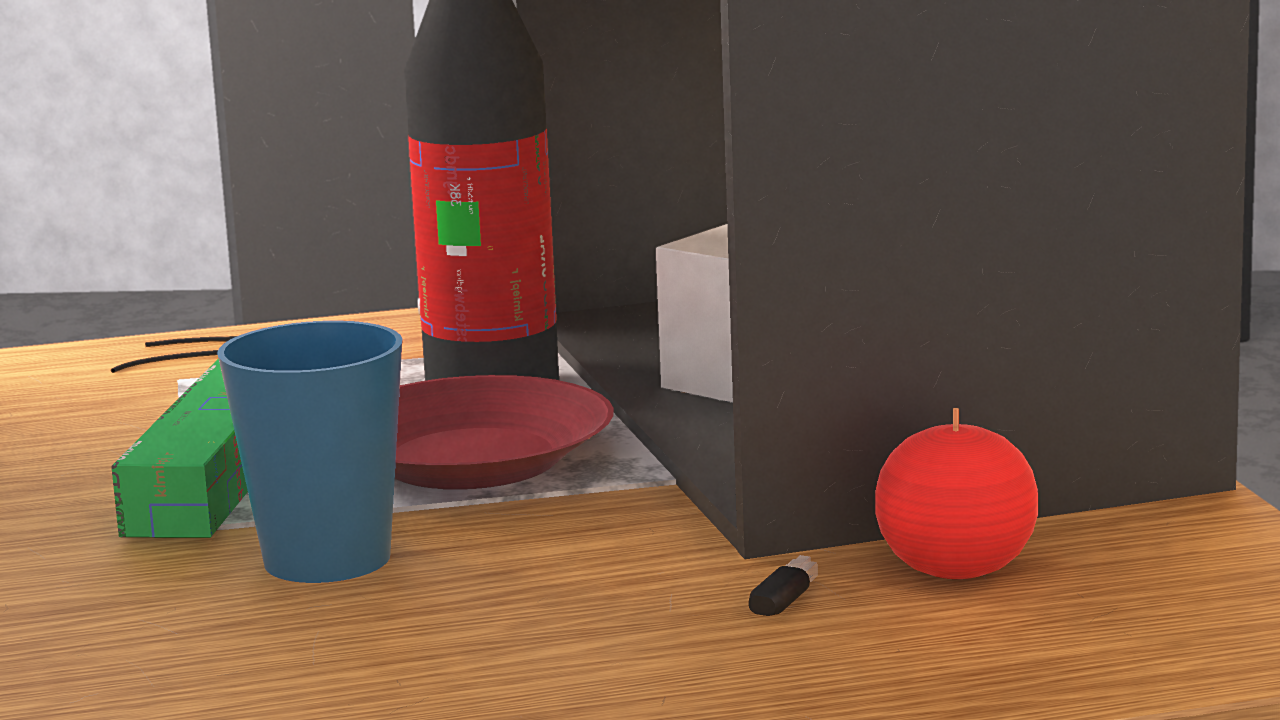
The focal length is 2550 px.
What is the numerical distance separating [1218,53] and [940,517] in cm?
26.0

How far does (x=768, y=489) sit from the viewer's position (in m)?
1.178

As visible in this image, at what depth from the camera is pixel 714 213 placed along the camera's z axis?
62.25 inches

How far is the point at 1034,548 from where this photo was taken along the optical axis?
118.3 centimetres

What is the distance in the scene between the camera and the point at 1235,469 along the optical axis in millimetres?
1245

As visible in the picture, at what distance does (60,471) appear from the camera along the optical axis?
134.8cm

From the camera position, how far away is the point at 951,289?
117.7 centimetres

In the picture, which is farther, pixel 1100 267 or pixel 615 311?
pixel 615 311

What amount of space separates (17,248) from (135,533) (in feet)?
12.232

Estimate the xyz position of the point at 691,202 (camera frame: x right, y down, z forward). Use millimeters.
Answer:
(32, -97, 1575)

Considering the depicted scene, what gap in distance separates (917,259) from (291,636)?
0.330 meters

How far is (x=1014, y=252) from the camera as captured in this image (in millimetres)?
1181

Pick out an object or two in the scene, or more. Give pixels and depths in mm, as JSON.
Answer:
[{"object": "box", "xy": [182, 468], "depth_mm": 1223}, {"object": "cup", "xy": [317, 443], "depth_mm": 1150}]

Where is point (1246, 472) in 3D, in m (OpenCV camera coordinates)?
(0.859, 0.159, 3.608)

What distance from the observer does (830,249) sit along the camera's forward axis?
1.155m

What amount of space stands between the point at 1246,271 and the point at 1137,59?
3.108 m

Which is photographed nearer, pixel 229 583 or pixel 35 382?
pixel 229 583

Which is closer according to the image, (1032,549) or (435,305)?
(1032,549)
